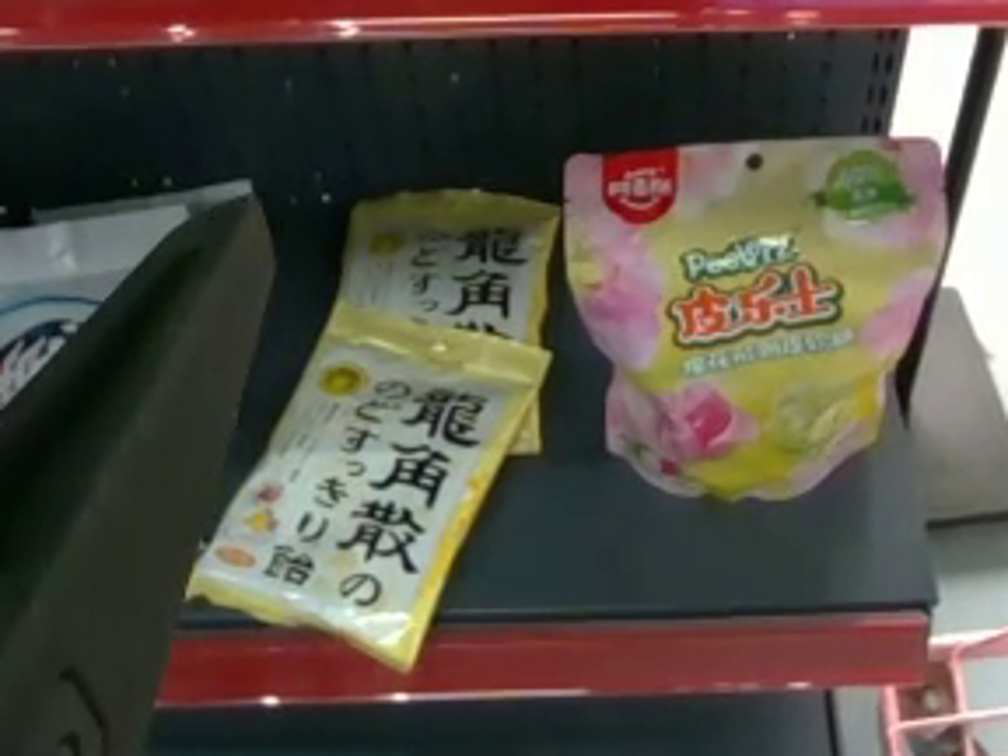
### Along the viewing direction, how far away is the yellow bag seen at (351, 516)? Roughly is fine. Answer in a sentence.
Measured from the camera, the yellow bag seen at (351, 516) is 58 cm away.

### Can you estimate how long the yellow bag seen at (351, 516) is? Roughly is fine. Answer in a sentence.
At its longest, the yellow bag seen at (351, 516) measures roughly 18 cm.

